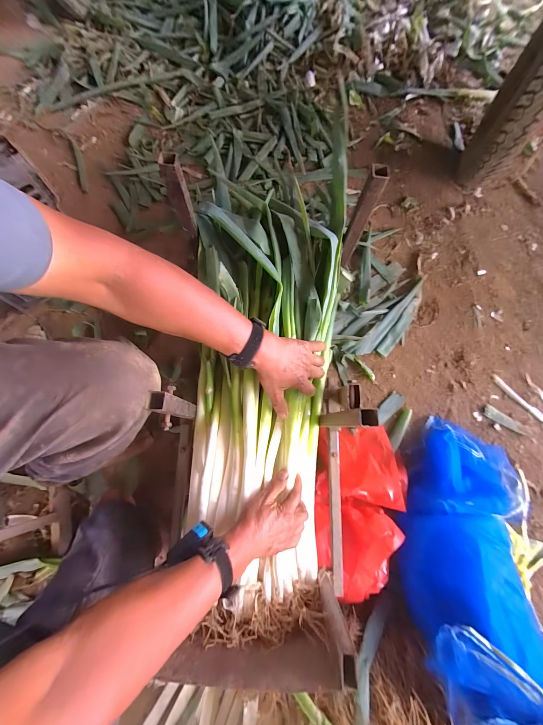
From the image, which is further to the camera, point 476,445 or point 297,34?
point 297,34

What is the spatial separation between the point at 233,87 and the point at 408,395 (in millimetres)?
1301

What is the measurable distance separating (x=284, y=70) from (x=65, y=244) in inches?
57.40

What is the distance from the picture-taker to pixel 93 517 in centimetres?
52.2

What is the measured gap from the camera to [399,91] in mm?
1159

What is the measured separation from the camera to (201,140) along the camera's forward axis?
97.2 centimetres

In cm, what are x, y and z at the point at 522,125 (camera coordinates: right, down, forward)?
(67.6, -63.7, 72.2)

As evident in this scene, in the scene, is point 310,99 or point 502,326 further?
point 310,99

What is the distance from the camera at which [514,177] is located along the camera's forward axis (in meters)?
1.006

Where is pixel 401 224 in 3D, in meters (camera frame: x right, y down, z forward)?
(0.459, -0.485, 0.946)

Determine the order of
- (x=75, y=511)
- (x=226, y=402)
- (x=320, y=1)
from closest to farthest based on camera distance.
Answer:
(x=226, y=402)
(x=75, y=511)
(x=320, y=1)

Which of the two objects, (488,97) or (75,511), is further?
(488,97)

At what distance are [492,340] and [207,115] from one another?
4.181 feet

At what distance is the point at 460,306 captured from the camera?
85.2 centimetres

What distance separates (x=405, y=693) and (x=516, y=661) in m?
0.189

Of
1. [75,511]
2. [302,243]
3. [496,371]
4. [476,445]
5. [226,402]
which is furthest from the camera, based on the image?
[496,371]

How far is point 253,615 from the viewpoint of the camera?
0.425 m

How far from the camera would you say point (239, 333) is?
373 millimetres

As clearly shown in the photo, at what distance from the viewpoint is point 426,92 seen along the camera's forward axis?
1.170m

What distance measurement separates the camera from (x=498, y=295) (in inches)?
34.16

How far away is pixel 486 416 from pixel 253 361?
73.2 centimetres

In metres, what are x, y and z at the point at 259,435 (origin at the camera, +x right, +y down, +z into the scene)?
(-0.022, 0.131, 0.485)

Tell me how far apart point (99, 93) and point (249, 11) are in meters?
0.679
